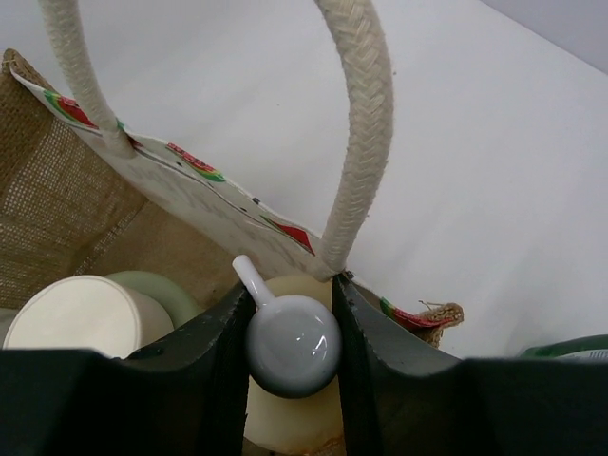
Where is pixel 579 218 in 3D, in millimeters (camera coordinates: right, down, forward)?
(235, -11, 315)

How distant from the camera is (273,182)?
320 mm

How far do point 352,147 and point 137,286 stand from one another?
0.119 meters

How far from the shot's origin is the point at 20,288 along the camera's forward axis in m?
0.201

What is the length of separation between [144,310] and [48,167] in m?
0.106

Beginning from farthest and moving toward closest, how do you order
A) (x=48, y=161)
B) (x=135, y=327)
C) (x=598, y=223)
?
(x=598, y=223)
(x=48, y=161)
(x=135, y=327)

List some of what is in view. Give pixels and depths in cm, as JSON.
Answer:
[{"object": "cream pump bottle", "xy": [293, 347], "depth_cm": 10.9}, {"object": "canvas bag", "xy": [66, 209], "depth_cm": 20.4}]

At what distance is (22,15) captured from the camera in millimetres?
387

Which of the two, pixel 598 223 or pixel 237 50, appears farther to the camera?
pixel 237 50

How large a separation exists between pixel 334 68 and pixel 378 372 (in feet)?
1.168

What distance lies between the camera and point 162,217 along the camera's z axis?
0.975 feet

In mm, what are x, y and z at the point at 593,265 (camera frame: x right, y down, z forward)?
(235, 28, 299)

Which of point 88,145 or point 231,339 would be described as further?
point 88,145

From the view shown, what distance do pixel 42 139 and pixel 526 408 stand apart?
21.2cm

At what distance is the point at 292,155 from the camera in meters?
0.330

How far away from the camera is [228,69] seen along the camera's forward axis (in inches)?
14.40

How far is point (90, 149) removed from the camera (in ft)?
0.681

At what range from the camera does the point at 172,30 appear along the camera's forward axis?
0.384m
